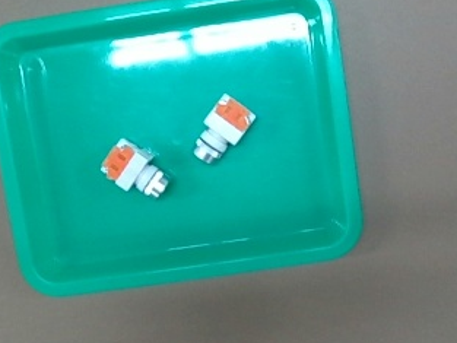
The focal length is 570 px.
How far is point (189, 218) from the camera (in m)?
0.564
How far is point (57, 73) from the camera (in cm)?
55.2
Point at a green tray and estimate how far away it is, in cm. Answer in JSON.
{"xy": [79, 81], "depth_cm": 55.3}
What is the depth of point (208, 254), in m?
0.552
